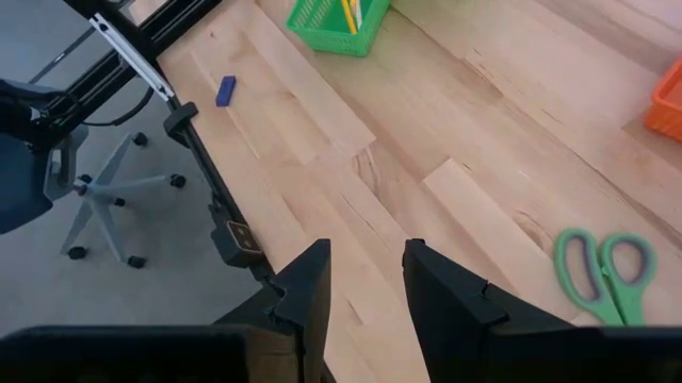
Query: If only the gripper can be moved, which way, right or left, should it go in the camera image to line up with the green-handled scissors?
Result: right
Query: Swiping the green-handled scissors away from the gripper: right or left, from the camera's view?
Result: right
